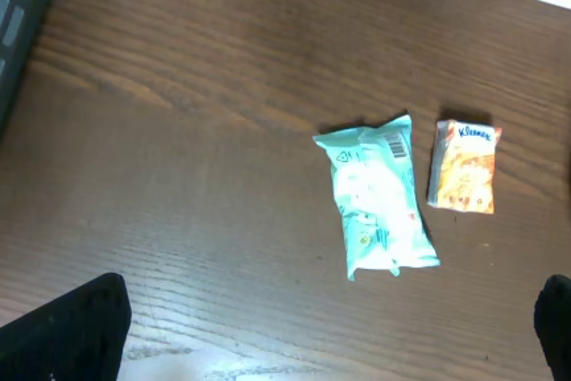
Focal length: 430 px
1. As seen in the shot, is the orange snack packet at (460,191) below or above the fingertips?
above
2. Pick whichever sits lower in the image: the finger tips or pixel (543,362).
pixel (543,362)
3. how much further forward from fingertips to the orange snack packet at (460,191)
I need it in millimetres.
226 millimetres
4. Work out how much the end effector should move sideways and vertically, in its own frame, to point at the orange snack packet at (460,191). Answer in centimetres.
10.6 centimetres to the right / 11.3 centimetres down
